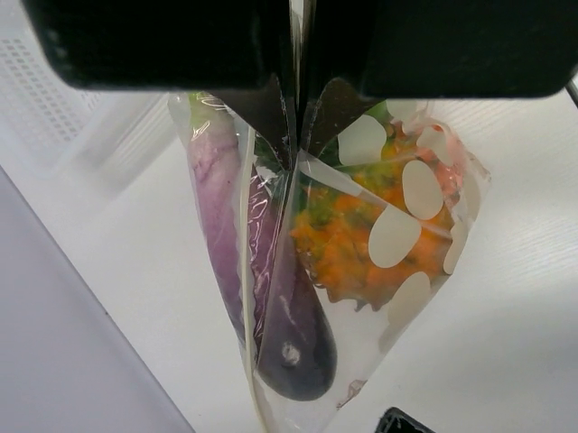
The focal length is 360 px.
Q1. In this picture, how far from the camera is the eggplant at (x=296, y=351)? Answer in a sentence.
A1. Seen from the camera, the eggplant at (x=296, y=351) lies at a depth of 15.5 cm.

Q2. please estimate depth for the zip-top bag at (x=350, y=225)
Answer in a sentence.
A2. From the lens, the zip-top bag at (x=350, y=225) is about 13.8 cm away.

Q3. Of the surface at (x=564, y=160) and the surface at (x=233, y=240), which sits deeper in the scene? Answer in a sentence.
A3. Of the surface at (x=564, y=160) and the surface at (x=233, y=240), the camera is farther from the surface at (x=564, y=160).

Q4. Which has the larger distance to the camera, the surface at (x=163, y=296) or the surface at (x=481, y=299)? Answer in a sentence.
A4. Measured from the camera, the farther of the surface at (x=163, y=296) and the surface at (x=481, y=299) is the surface at (x=163, y=296).

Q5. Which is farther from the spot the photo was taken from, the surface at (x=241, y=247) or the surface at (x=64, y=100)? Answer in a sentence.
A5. Seen from the camera, of the surface at (x=241, y=247) and the surface at (x=64, y=100) the further one is the surface at (x=64, y=100).

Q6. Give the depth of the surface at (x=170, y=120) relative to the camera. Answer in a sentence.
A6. Measured from the camera, the surface at (x=170, y=120) is 45.3 cm away.

